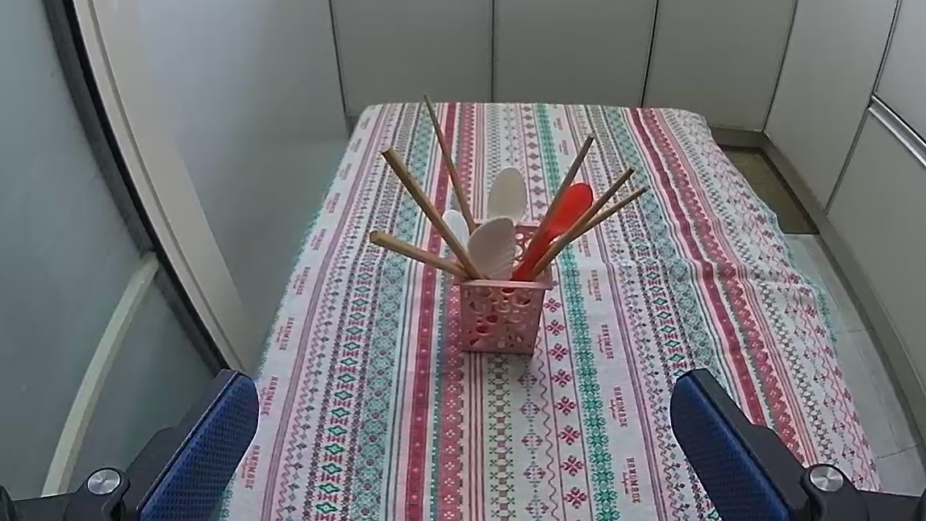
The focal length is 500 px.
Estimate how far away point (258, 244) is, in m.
0.834
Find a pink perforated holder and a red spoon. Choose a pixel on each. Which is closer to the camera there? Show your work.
Pink perforated holder: at (498, 312), depth ≈ 41.5 cm
Red spoon: at (578, 195), depth ≈ 36.6 cm
Compare the depths: 36.6 < 41.5
Closer: red spoon
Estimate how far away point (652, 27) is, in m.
1.110
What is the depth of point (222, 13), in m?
0.636
